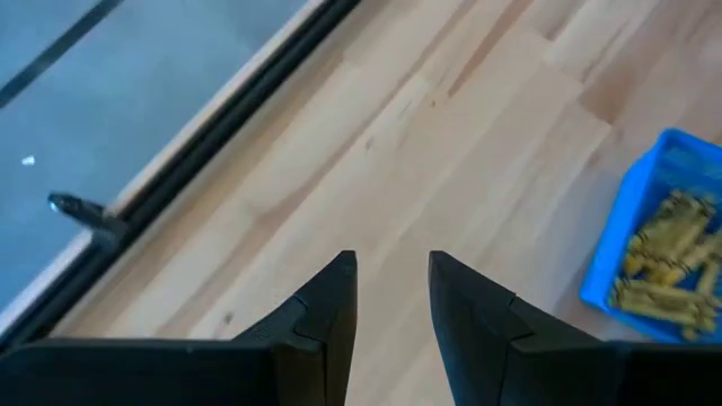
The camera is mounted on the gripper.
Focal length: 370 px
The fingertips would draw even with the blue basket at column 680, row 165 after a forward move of 19.2 cm.
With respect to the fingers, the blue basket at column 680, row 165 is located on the right.
